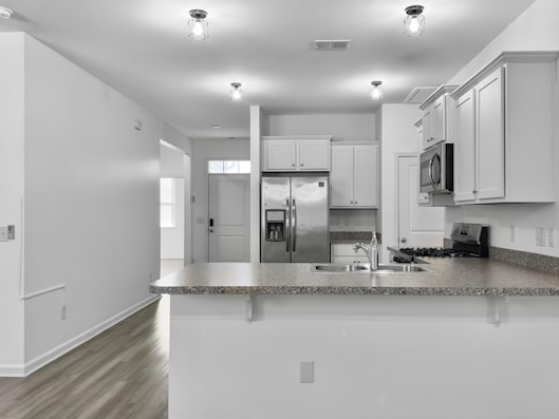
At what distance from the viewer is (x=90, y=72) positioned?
4.51 meters

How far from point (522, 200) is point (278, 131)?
4224 millimetres

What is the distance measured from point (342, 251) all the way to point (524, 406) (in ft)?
12.0

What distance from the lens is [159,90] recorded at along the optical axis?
16.9ft

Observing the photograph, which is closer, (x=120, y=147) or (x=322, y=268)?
(x=322, y=268)

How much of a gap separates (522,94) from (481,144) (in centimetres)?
41

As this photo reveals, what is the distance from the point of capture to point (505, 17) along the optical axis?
3175 mm

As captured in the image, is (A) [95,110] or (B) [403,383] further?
(A) [95,110]

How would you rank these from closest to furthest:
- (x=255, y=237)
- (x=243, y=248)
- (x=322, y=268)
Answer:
1. (x=322, y=268)
2. (x=255, y=237)
3. (x=243, y=248)

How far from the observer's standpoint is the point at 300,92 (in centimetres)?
521

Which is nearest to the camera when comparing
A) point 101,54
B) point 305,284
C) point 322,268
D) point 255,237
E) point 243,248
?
point 305,284

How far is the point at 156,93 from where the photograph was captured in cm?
530

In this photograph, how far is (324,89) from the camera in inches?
199

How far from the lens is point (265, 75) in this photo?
460cm

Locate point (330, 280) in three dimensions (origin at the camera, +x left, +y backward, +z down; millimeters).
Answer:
(-270, -2353, 376)

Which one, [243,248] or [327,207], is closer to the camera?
[327,207]

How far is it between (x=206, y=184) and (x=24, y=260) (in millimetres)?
5444

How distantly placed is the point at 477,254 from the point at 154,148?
4574 millimetres

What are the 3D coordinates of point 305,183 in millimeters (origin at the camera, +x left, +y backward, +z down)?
(-338, -5648, -335)

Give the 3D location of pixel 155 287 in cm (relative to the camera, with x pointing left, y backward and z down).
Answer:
(62, -226, 39)

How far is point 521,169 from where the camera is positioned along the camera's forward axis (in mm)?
2628

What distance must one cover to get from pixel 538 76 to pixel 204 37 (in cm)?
219

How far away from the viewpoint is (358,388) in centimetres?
241
